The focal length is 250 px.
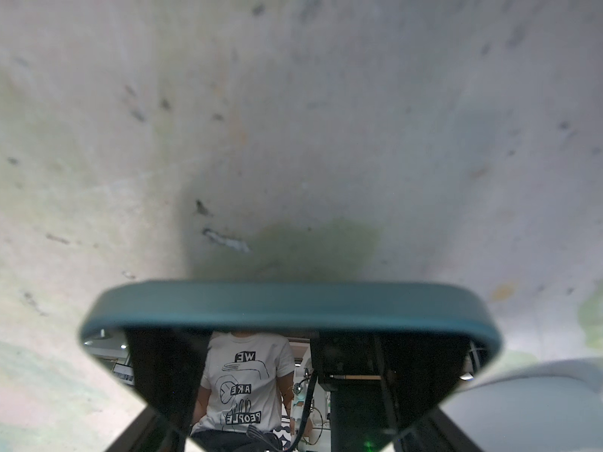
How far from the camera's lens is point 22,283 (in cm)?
6.1

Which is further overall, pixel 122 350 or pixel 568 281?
pixel 568 281

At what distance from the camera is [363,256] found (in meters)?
0.07

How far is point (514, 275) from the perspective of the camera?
0.07m

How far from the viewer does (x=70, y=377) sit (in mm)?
85

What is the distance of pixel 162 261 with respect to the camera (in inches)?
2.43

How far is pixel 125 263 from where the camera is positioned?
6.1 centimetres

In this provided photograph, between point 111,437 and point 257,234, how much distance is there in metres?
0.14

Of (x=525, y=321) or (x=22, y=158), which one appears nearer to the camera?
(x=22, y=158)

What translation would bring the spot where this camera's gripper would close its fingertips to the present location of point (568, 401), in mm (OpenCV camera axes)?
(117, 13, 17)

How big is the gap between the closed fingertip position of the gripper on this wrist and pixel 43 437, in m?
0.12

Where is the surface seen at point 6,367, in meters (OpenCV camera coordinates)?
(-0.101, 0.045, 0.079)

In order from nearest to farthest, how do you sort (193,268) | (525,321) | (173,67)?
(173,67) → (193,268) → (525,321)

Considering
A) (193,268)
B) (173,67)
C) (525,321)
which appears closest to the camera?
(173,67)

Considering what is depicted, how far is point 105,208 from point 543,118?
90 millimetres

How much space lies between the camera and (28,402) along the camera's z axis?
0.301 ft

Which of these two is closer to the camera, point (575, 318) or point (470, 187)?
point (470, 187)

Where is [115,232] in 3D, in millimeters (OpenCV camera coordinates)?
(-43, 1, 56)

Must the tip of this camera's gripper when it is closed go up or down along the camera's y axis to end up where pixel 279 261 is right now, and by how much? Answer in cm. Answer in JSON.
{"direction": "up", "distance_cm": 4.6}

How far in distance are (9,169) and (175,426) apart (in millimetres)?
70

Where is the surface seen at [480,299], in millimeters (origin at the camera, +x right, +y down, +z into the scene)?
(54, 21, 80)

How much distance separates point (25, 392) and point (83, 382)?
0.079ft

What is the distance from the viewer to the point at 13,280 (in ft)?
0.20

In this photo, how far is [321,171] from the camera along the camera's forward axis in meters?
0.05

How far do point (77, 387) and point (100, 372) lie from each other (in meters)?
0.01

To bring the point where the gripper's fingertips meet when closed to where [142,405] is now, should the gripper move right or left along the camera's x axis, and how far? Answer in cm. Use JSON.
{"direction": "left", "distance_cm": 6.0}

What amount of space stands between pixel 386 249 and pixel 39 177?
0.253ft
